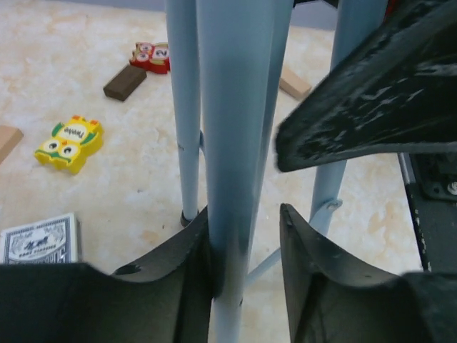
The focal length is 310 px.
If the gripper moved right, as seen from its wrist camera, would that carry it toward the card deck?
No.
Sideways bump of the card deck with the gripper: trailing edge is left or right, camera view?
Right.
